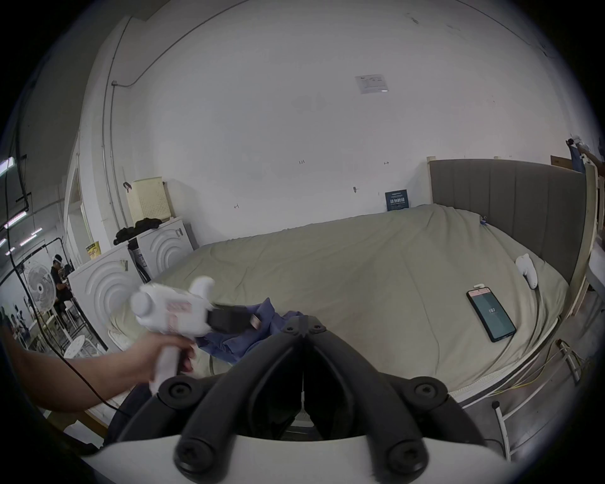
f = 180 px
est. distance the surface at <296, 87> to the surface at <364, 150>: 28.2 in
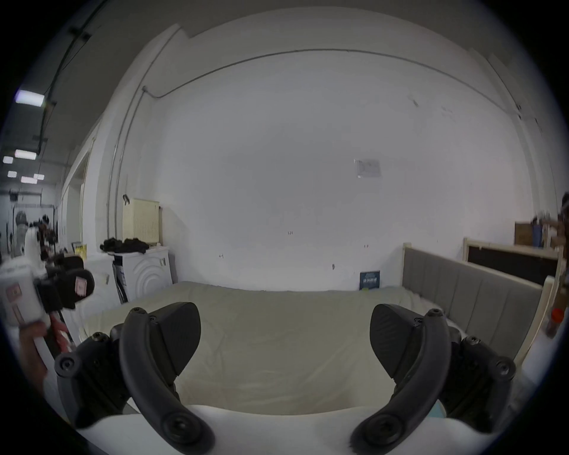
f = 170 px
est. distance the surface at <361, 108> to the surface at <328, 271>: 59.6 in
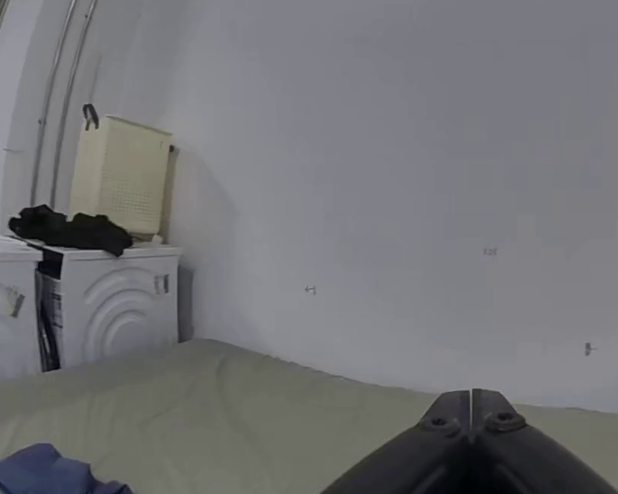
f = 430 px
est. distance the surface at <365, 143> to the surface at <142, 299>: 41.1 in
